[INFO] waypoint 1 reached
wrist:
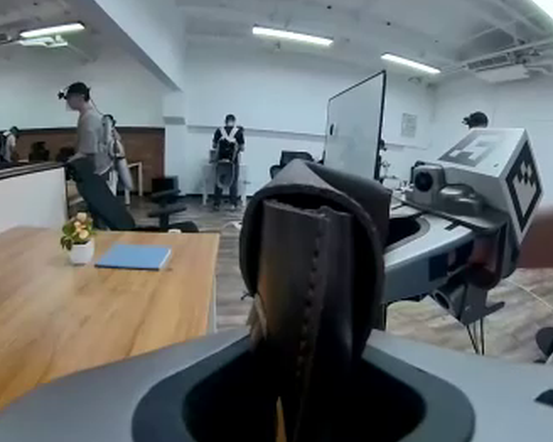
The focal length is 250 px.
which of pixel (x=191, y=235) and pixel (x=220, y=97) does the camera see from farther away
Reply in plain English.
Probably pixel (x=220, y=97).
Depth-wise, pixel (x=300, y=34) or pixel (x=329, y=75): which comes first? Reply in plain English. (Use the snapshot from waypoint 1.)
Pixel (x=300, y=34) is closer.
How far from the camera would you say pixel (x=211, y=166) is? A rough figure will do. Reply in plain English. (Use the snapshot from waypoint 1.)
Maybe 15 feet.
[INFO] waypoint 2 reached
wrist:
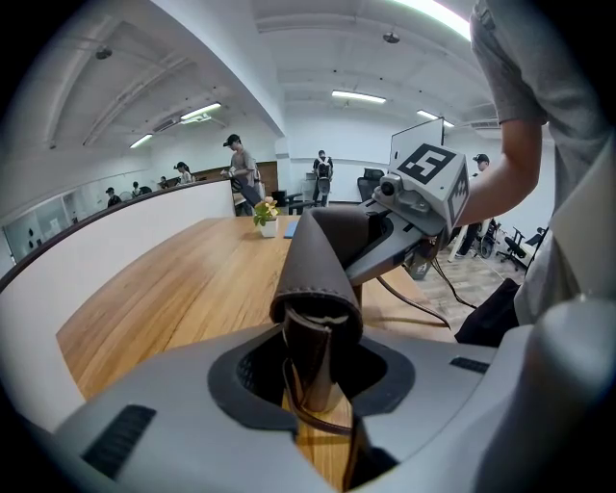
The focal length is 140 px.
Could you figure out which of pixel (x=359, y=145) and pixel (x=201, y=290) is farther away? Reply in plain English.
It's pixel (x=359, y=145).
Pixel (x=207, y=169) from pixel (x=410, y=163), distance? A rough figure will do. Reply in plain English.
Around 20 feet.
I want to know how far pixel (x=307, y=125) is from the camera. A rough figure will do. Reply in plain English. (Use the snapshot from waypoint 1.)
It's roughly 16 feet from the lens.
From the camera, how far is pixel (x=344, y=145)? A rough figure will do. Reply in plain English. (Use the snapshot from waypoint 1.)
Roughly 7 feet from the viewpoint.
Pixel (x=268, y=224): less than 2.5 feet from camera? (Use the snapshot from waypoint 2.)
Yes
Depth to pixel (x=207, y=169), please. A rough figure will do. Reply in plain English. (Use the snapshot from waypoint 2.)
I'd say 14 feet.
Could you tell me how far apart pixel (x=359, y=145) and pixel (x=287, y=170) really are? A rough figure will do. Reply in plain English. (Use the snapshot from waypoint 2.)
Roughly 8 feet in a straight line.
